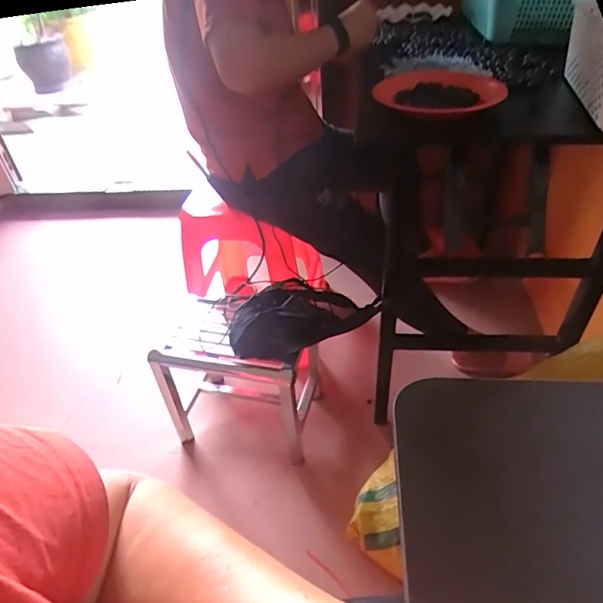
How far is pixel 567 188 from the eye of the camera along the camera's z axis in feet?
3.494

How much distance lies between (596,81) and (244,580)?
29.75 inches

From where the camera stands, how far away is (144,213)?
7.248ft

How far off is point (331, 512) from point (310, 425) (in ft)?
0.738

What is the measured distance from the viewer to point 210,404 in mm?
1213

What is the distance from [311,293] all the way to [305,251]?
1.897ft

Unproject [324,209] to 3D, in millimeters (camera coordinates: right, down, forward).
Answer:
(56, -218, 1125)

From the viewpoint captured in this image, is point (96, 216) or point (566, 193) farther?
point (96, 216)

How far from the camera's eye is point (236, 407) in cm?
124.4

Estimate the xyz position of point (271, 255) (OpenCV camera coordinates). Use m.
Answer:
(-0.081, -0.122, 1.269)

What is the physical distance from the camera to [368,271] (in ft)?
3.720

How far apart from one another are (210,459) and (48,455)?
0.980 meters

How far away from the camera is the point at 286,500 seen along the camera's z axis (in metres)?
1.076

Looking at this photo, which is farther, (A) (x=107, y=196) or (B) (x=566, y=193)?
(A) (x=107, y=196)

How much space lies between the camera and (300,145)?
1081 mm

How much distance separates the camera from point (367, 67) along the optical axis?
108.8cm

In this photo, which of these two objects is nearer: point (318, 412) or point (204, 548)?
point (204, 548)

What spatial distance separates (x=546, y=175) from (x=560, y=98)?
0.156 metres

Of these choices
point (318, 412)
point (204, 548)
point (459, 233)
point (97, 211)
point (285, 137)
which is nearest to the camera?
point (204, 548)

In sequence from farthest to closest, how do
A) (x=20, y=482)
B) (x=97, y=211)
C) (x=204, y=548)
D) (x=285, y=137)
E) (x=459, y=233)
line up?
(x=97, y=211), (x=285, y=137), (x=459, y=233), (x=204, y=548), (x=20, y=482)

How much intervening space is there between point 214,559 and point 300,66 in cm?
96.5

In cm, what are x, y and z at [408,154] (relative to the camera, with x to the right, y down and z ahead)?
(18.1, -24.8, 79.9)

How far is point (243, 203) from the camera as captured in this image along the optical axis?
1156 millimetres
